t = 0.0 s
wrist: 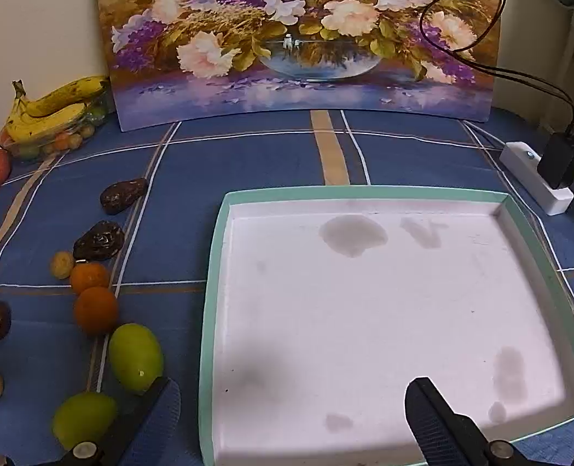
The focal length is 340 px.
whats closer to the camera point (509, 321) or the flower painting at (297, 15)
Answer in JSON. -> {"value": "point (509, 321)"}
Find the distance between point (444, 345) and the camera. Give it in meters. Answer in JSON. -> {"value_m": 0.221}
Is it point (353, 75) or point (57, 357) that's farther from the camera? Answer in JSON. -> {"value": "point (353, 75)"}
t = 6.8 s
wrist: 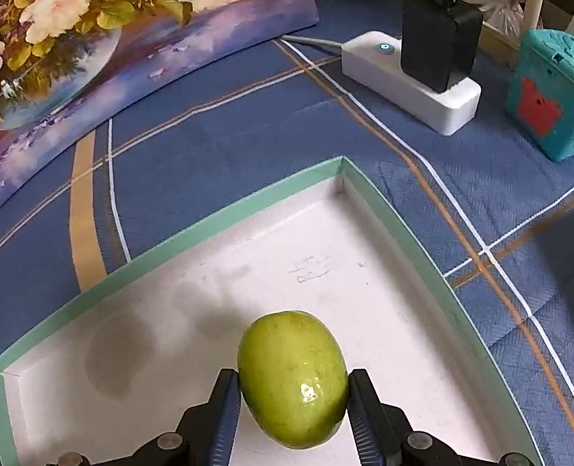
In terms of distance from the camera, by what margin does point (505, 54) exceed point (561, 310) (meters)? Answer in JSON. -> {"value_m": 0.130}
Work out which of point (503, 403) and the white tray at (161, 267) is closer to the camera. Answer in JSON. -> {"value": "point (503, 403)"}
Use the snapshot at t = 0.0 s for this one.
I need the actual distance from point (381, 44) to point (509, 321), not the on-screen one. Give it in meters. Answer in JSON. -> {"value_m": 0.395}
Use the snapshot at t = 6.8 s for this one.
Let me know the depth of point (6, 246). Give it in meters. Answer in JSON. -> {"value_m": 0.257}
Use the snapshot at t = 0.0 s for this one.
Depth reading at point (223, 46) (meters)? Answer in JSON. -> {"value_m": 0.417}
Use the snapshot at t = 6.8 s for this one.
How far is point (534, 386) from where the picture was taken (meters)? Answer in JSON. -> {"value_m": 0.131}
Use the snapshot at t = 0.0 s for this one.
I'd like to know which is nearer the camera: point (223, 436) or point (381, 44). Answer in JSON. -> {"value": "point (223, 436)"}
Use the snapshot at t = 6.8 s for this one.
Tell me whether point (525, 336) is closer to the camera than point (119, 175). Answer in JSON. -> {"value": true}
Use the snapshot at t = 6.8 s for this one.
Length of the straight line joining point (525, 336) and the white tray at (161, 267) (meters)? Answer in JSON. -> {"value_m": 0.215}
